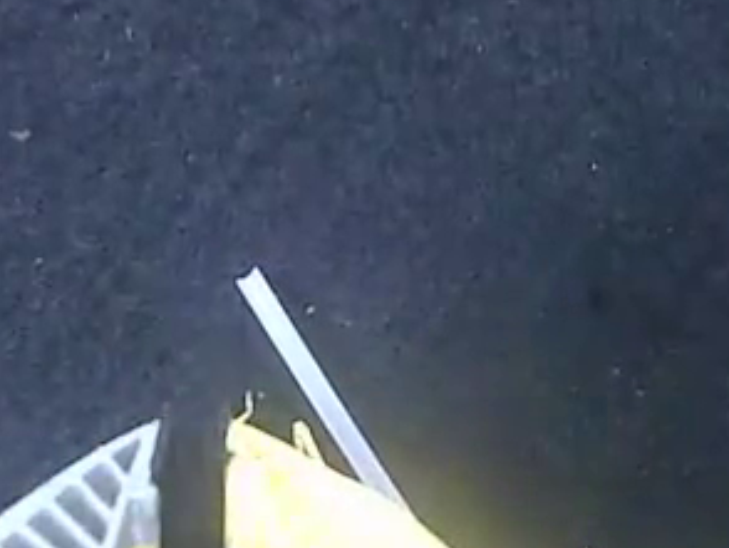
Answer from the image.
Input: Please compute the straight-line distance between the surface at (x=546, y=345) and the surface at (x=720, y=286).
Output: approx. 2.8 cm
Input: Depth check: which is nearer the camera, the surface at (x=154, y=397) or the surface at (x=631, y=40)?
Output: the surface at (x=154, y=397)
Input: does the surface at (x=720, y=286) exceed 38 cm in distance from the camera
Output: no
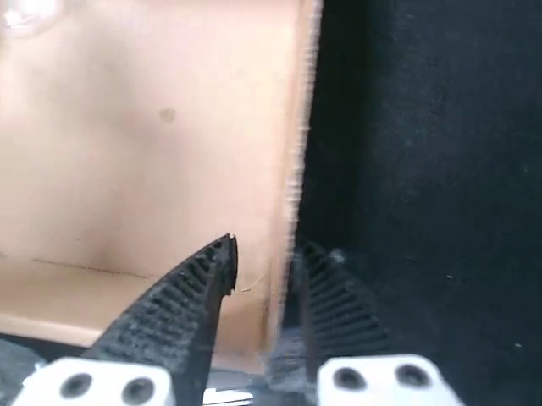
Input: Please compute the straight-line distance between the surface at (x=428, y=78) and the surface at (x=398, y=144).
Output: approx. 2.8 cm
Input: Depth check: which is nearer the camera, the surface at (x=36, y=149) or the surface at (x=159, y=386)?
Output: the surface at (x=159, y=386)
Input: does the surface at (x=35, y=123) exceed 8.4 cm in distance from the camera
Output: yes
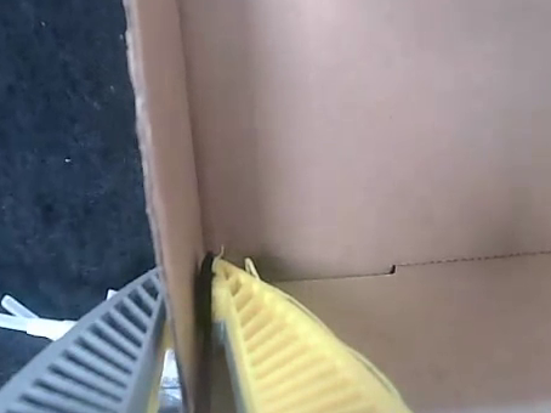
Input: Please compute the straight-line distance between the surface at (x=334, y=151) and the surface at (x=111, y=128).
Output: approx. 5.5 cm
Input: Depth check: which is nearer the camera, the surface at (x=111, y=128) or the surface at (x=121, y=351)?
Output: the surface at (x=121, y=351)
Input: does the surface at (x=334, y=151) exceed 20 cm in distance from the camera
Output: no
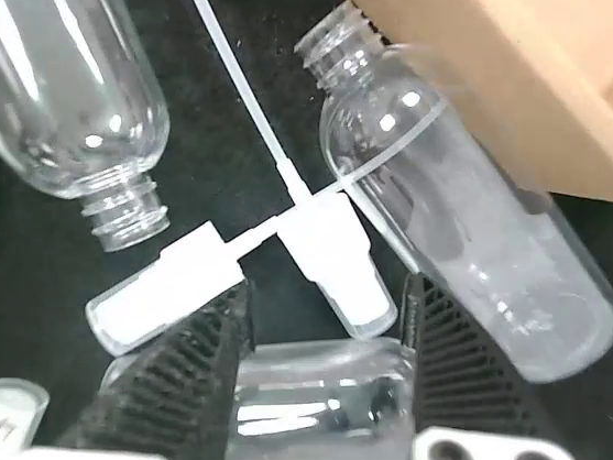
Input: Please compute the straight-line distance between the surface at (x=36, y=357) and the surface at (x=568, y=0).
Output: approx. 19.9 cm
Input: does the surface at (x=572, y=54) exceed 30 cm in distance from the camera
Output: no
